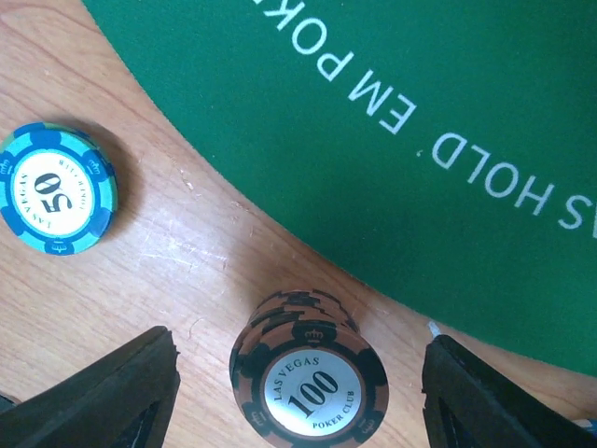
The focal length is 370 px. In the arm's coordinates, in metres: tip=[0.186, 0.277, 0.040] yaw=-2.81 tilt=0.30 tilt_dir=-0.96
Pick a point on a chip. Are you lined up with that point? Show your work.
Chip: pixel (59, 191)
Going straight down, the gripper lands at: (303, 352)
Error right in the picture ≈ -0.078 m
Error up in the picture ≈ 0.041 m
Picture right, in the arm's axes = (cos(yaw), sin(yaw)) = (cos(-2.81), sin(-2.81)) = (-0.946, -0.326)
Picture up, in the arm's axes = (-sin(yaw), cos(yaw)) = (0.326, -0.946)
Move = error right × picture right + error up × picture up = -0.078 × (-0.946, -0.326) + 0.041 × (0.326, -0.946) = (0.087, -0.013) m
Goal = tip + move = (0.186, 0.277) + (0.087, -0.013) = (0.273, 0.264) m
Length of the move = √(0.087² + (-0.013)²) = 0.088 m
Lined up (within 0.02 m)? 0.088 ≥ 0.02, so no
